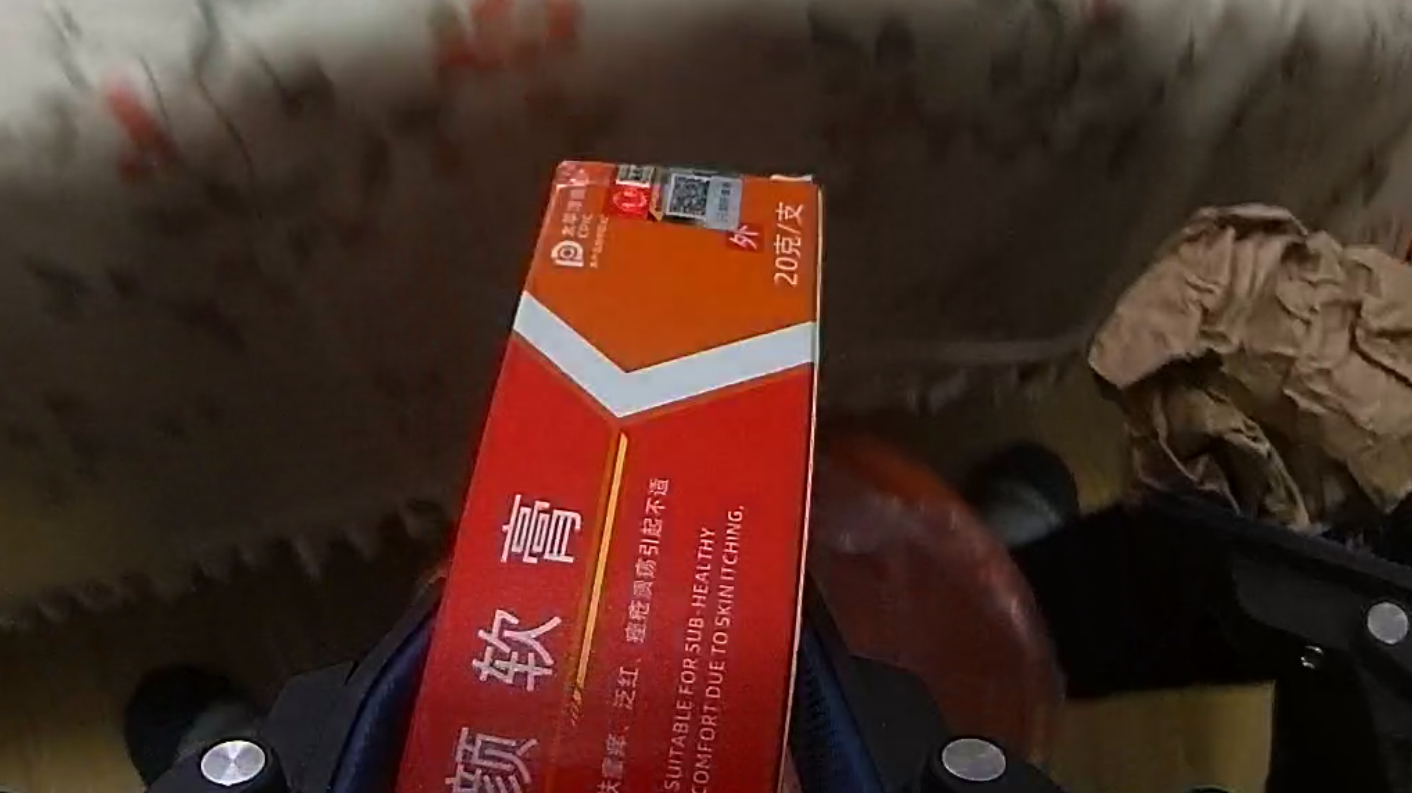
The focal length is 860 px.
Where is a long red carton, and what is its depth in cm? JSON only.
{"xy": [606, 648], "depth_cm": 9.0}
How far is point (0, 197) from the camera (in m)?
0.131
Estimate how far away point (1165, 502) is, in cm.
10.6
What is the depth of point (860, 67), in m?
0.169
